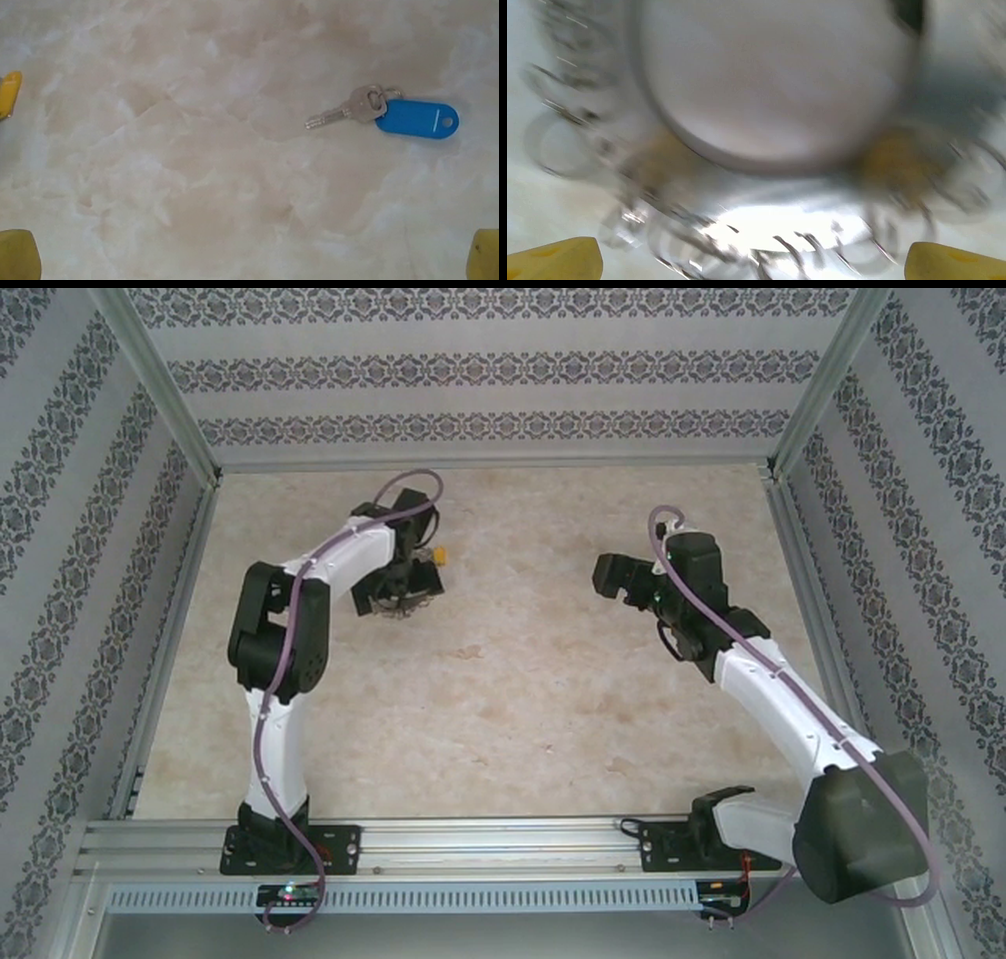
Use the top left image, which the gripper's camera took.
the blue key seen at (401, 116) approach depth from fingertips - 6.3in
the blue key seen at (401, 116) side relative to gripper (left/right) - right
